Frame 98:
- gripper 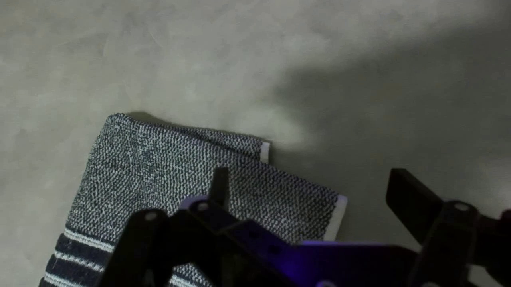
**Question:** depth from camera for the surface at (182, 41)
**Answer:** 33.2 cm.

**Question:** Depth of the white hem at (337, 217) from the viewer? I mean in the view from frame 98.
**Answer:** 22.7 cm.

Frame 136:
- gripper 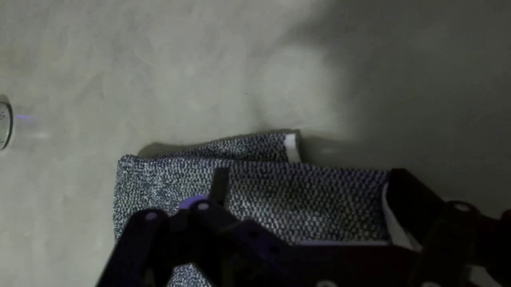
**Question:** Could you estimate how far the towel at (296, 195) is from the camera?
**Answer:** 17.7 cm.

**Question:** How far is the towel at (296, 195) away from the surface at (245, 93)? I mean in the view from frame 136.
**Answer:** 9.9 cm.

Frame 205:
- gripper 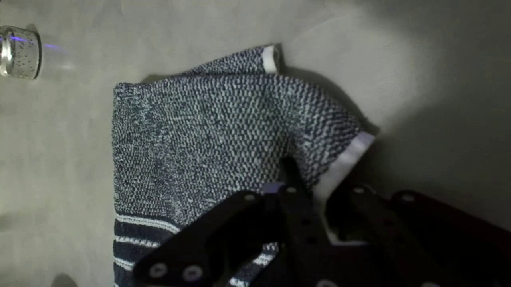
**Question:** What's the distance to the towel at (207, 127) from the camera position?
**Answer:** 19.6 cm.

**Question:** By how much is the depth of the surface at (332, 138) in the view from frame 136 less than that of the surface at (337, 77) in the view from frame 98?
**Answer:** 8.0 cm.

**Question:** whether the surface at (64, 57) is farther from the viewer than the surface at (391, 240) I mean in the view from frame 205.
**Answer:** Yes.

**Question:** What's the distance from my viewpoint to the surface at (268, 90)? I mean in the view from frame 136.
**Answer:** 22.5 cm.

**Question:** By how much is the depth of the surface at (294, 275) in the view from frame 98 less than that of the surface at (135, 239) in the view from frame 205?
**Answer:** 17.3 cm.

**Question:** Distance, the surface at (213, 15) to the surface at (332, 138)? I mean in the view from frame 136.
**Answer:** 15.6 cm.

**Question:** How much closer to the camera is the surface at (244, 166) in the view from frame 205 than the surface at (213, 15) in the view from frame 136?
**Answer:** 7.9 cm.

